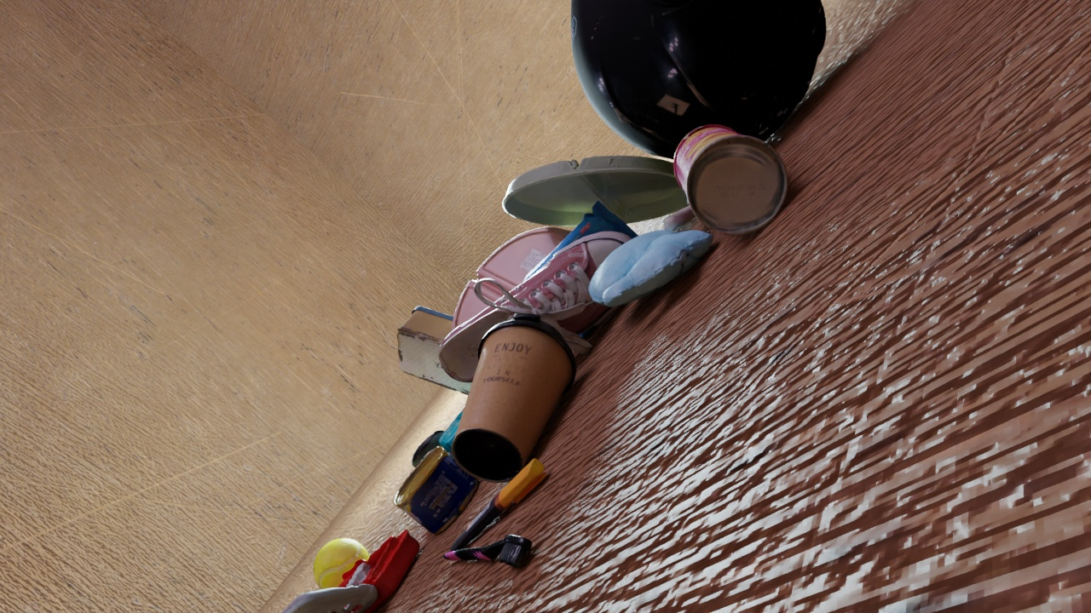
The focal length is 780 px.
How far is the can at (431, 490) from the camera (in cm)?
79.4
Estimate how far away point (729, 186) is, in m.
0.602
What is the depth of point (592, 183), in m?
0.901
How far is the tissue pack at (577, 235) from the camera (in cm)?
87.3
